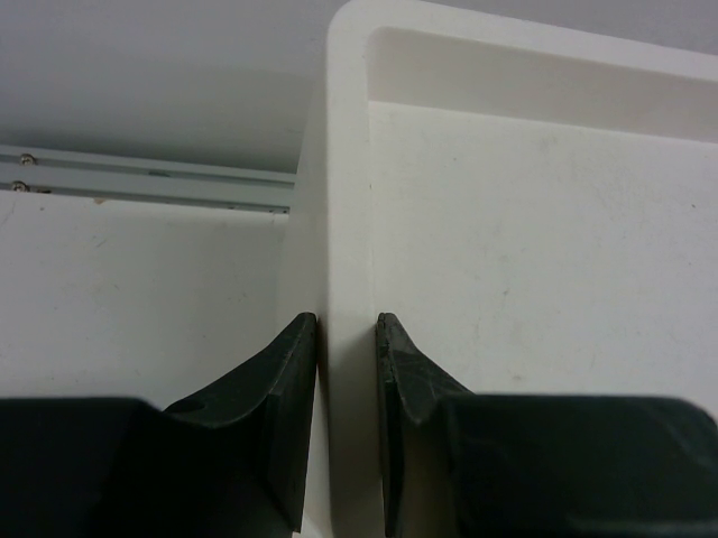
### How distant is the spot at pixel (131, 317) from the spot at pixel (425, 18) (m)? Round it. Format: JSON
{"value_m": 0.32}

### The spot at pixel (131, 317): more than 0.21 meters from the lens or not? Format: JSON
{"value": true}

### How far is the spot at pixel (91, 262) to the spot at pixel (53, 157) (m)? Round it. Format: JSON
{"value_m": 0.12}

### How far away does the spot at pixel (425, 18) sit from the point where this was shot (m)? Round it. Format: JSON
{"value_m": 0.17}

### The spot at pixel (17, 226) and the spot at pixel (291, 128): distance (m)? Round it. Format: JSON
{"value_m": 0.25}

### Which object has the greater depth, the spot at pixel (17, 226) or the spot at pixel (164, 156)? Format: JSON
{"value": "spot at pixel (164, 156)"}

